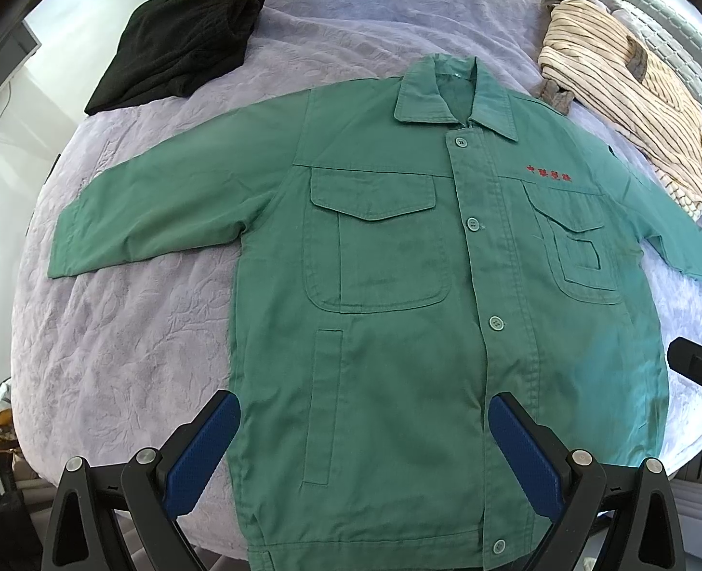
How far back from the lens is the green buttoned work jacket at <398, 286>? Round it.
Depth: 0.27 m.

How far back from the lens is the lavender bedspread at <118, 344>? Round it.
Depth: 0.26 m.

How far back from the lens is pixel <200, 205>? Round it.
Depth: 0.30 m.

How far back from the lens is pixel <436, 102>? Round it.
Depth: 0.33 m.

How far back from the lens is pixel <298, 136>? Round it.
Depth: 0.32 m.

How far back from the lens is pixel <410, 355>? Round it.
Depth: 0.25 m.

